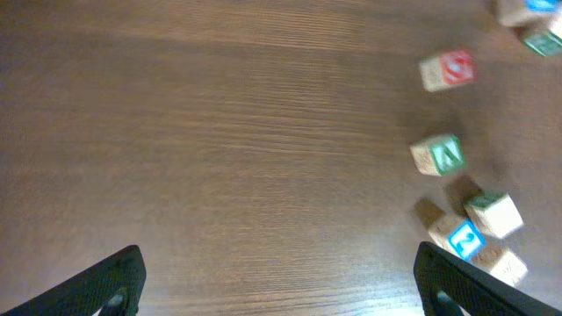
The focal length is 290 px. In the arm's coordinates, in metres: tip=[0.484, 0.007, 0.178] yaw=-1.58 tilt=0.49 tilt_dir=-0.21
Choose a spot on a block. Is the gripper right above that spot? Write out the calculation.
Block: at (440, 161)
Spot straight below the gripper: (260, 196)
Error right in the picture ≈ 0.166 m
Error up in the picture ≈ 0.037 m
Picture right, in the arm's axes = (cos(yaw), sin(yaw)) = (cos(-1.58), sin(-1.58)) = (-0.009, -1.000)
Picture up, in the arm's axes = (-sin(yaw), cos(yaw)) = (1.000, -0.009)
Move = error right × picture right + error up × picture up = 0.166 × (-0.009, -1.000) + 0.037 × (1.000, -0.009) = (0.036, -0.166) m
Target = tip + move = (0.484, 0.007) + (0.036, -0.166) = (0.520, -0.159) m
Distance to move = √(0.036² + (-0.166)²) = 0.170 m
Lined up (within 0.02 m)? 0.170 ≥ 0.02, so no
